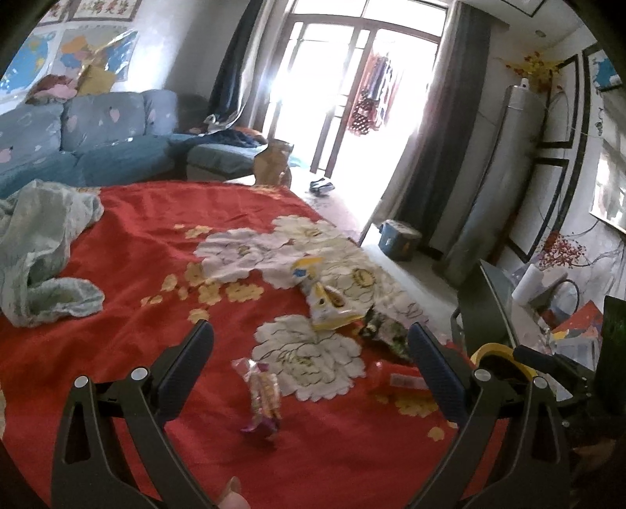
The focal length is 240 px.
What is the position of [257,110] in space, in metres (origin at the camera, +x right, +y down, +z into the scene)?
(-0.609, -1.648, 2.305)

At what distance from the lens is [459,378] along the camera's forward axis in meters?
0.06

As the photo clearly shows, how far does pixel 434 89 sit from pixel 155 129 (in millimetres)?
2678

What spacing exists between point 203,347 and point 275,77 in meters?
2.90

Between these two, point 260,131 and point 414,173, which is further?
point 260,131

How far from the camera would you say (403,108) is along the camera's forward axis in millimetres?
2198

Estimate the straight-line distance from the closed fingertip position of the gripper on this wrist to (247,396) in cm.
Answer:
10.3

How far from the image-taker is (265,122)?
2390mm

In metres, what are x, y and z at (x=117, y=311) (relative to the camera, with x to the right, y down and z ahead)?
(-0.191, 0.054, 0.175)

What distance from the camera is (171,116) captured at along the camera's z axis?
6.525ft

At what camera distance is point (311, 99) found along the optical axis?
2.17 m

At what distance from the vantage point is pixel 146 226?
319 mm

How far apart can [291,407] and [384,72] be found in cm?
297.1

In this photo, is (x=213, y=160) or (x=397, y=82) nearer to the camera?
(x=213, y=160)

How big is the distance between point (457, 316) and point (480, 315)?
34.4 centimetres

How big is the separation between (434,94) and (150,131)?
2.70 m

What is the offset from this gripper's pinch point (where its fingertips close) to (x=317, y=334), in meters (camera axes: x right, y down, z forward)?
(0.006, 0.048, 0.118)

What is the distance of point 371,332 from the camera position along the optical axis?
0.24m

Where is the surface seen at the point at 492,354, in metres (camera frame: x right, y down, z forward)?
(0.394, 0.213, 0.382)

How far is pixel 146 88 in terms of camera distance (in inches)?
67.28

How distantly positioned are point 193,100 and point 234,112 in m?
0.71

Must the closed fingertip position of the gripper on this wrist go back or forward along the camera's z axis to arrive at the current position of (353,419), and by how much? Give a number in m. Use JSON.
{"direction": "forward", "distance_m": 0.040}

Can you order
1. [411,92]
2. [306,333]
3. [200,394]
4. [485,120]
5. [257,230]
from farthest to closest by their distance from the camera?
1. [411,92]
2. [485,120]
3. [257,230]
4. [306,333]
5. [200,394]

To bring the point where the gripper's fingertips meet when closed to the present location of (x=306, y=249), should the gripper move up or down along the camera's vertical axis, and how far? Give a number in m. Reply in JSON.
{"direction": "up", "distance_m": 0.046}

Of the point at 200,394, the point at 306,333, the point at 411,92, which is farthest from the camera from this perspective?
the point at 411,92

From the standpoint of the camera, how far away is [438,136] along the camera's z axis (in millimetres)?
1562

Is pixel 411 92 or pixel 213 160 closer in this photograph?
pixel 213 160
